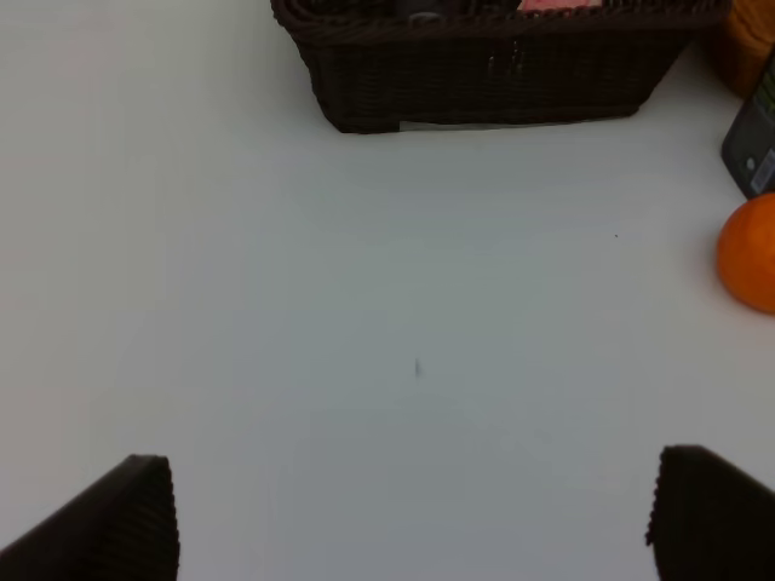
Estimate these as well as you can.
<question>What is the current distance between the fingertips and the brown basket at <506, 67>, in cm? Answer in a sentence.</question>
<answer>The brown basket at <506, 67> is located 42.0 centimeters from the end effector's fingertips.</answer>
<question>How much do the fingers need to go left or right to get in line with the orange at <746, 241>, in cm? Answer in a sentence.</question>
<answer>Measured sideways from the fingers, the position of the orange at <746, 241> is 21.1 centimeters right.</answer>
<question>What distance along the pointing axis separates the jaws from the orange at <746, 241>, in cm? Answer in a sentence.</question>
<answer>The orange at <746, 241> lies ahead of the gripper tips, along the gripper axis, by 32.0 centimeters.</answer>
